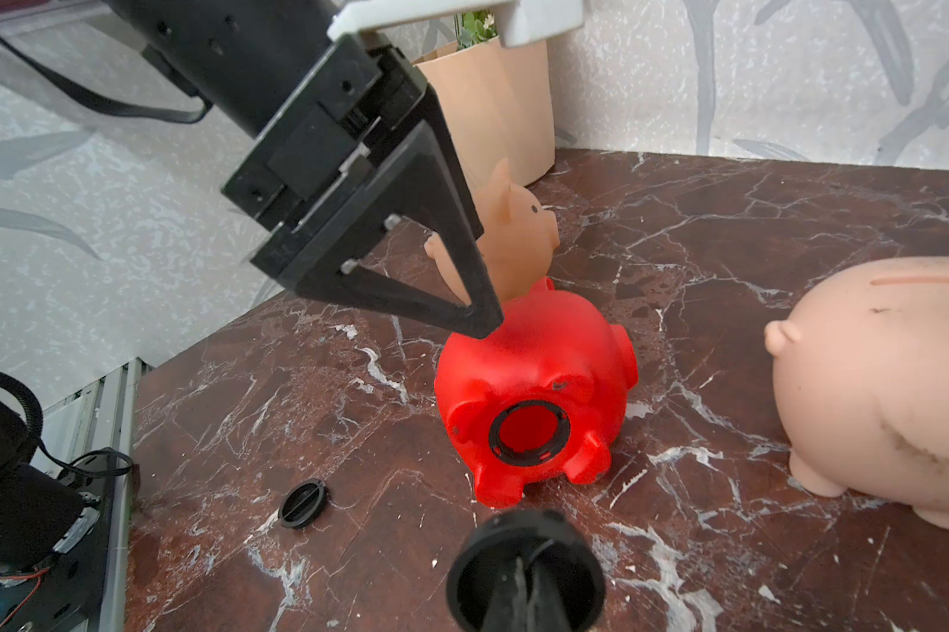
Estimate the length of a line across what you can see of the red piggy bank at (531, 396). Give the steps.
Actual size ≈ 11.4 cm
Opposite edges: (448, 434), (633, 351)
Size in pixels = √((633 - 448)² + (434 - 351)²) = 203 px
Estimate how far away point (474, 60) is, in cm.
49.8
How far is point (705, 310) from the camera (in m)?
0.330
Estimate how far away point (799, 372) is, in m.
0.183
